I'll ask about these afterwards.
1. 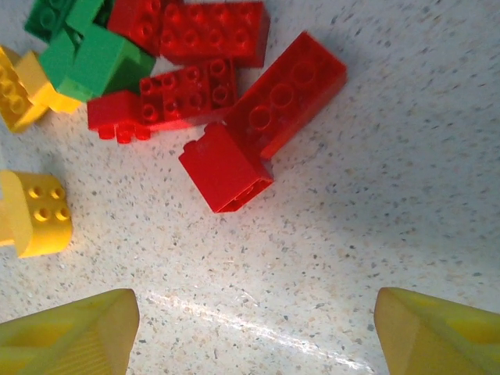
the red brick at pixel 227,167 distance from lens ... 16.0 cm
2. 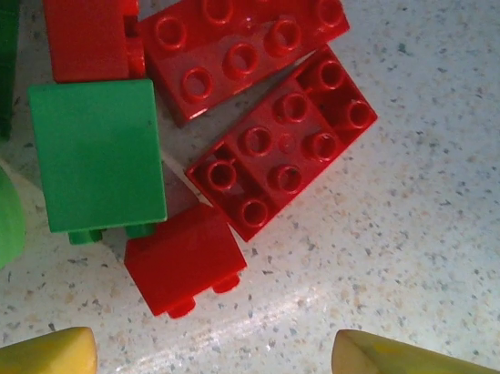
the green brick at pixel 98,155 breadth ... 3.1 cm
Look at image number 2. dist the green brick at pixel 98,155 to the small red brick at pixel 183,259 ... 3.7 cm
